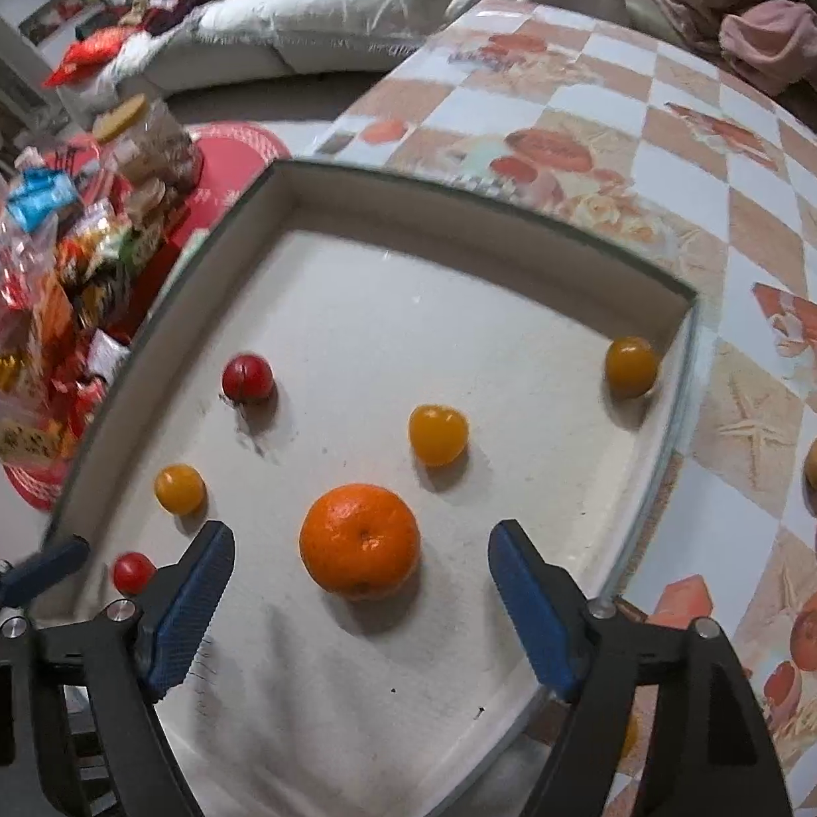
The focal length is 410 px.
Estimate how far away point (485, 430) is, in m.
0.148
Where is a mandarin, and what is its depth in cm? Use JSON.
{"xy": [361, 542], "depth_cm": 11.6}
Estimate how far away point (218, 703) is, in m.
0.142
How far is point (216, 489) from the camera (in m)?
0.169
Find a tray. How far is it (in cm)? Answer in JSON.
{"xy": [492, 311], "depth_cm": 16.0}
